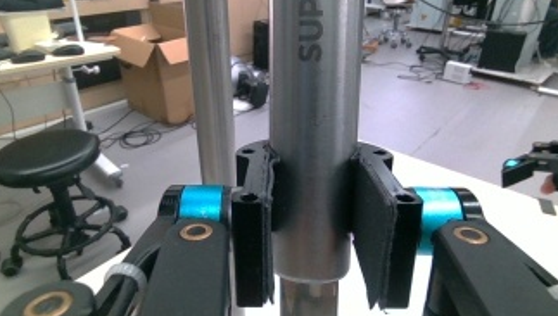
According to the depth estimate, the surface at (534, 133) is 2.43 metres from the camera.
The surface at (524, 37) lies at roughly 3.23 metres from the camera.
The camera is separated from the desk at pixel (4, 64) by 1.29 metres.
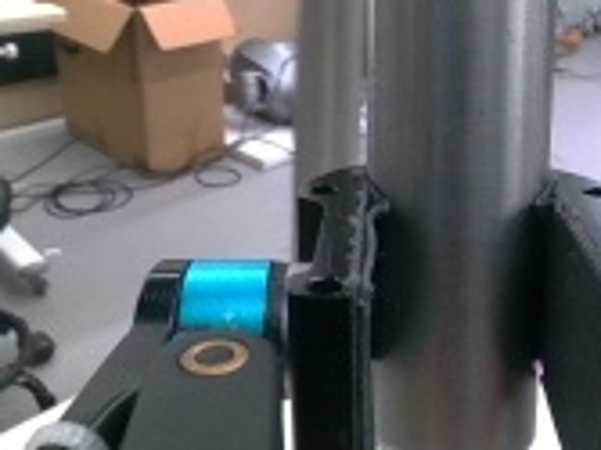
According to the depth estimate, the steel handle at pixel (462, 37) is 0.08 metres from the camera.
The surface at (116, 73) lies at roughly 2.40 metres from the camera.
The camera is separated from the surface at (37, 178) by 2.45 metres.
